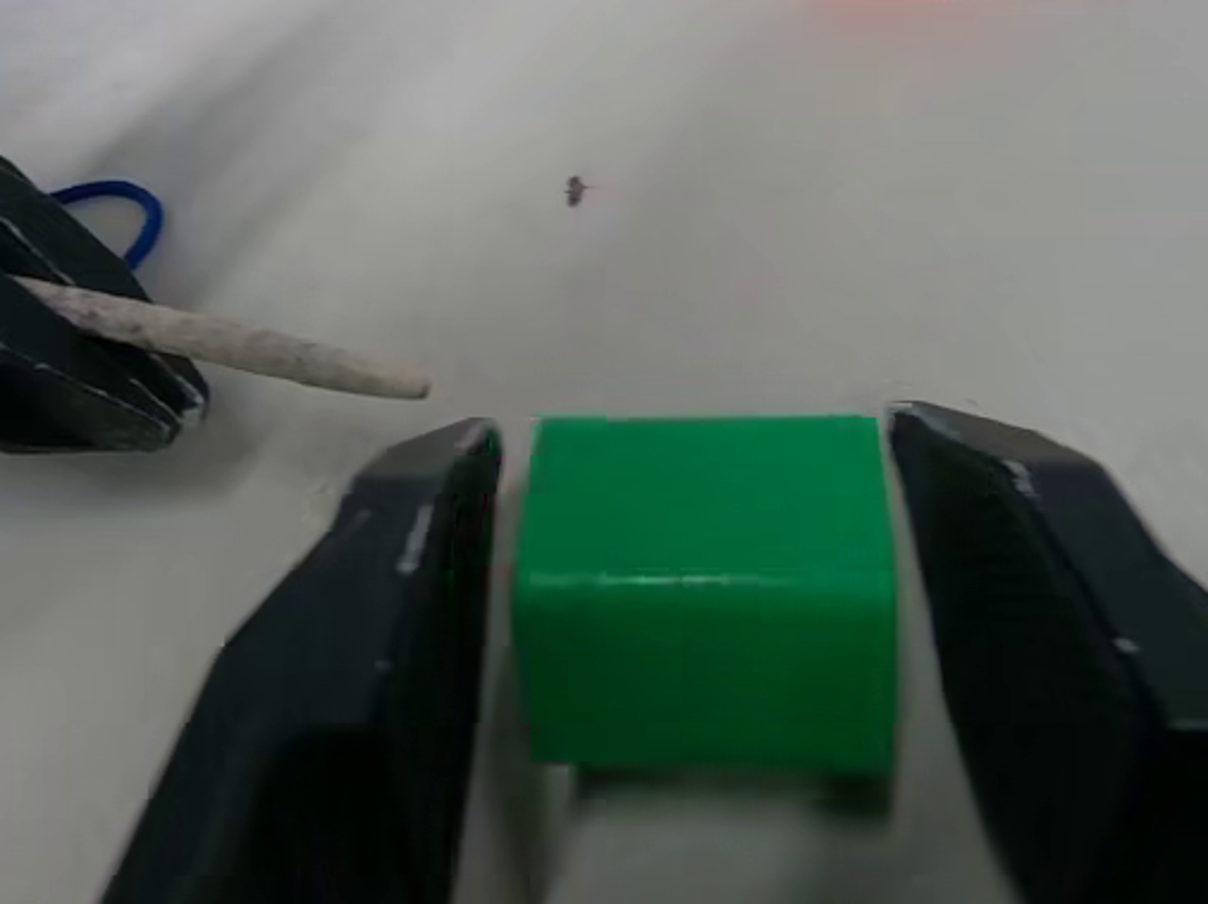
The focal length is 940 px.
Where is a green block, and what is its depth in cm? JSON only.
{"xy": [705, 599], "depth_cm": 7.2}
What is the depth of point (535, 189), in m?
0.151
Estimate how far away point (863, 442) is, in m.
0.082
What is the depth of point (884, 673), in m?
0.077
